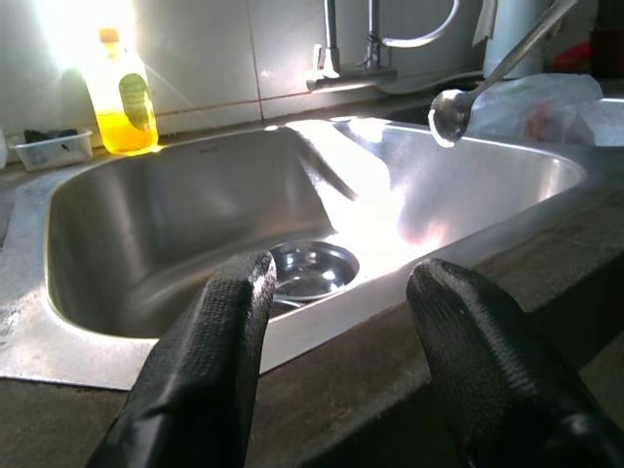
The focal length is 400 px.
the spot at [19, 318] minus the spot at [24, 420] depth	5.8 cm.
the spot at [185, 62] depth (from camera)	59.2 cm.
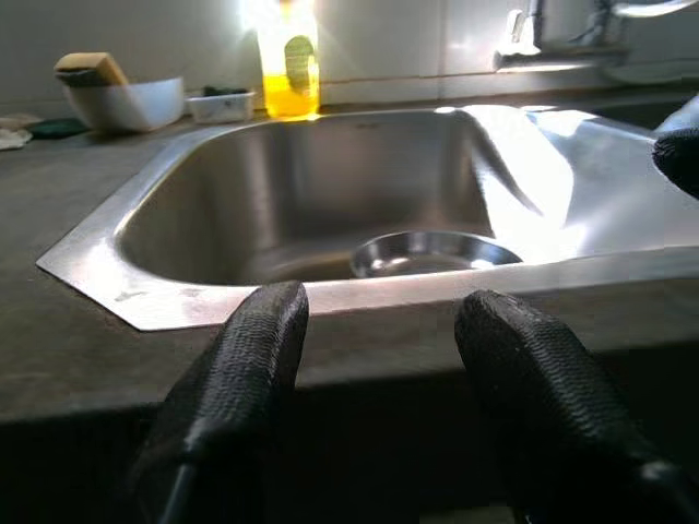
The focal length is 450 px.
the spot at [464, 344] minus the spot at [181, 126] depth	-46.3 cm.
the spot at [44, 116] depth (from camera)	61.0 cm.
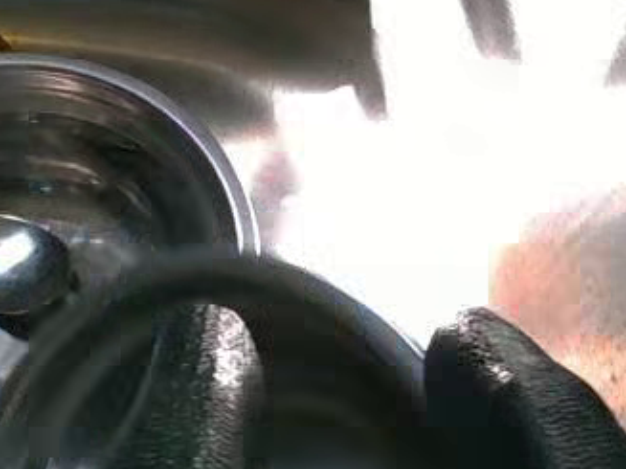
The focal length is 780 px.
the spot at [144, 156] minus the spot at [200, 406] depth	20.9 cm.
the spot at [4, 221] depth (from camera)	27.2 cm.
